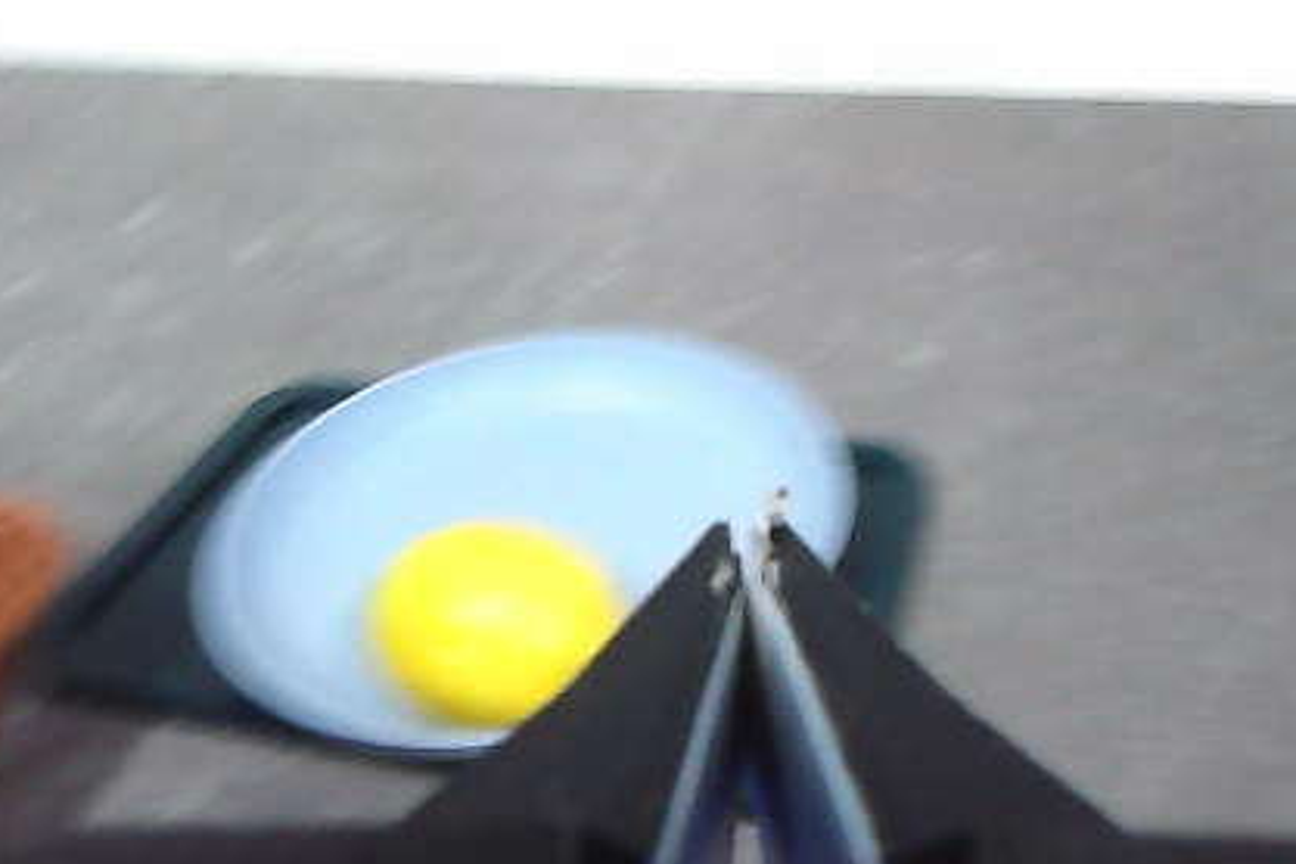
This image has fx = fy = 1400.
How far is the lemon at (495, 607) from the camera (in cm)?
36.4
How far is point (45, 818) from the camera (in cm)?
39.0
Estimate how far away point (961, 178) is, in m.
0.70
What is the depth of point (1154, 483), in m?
0.49
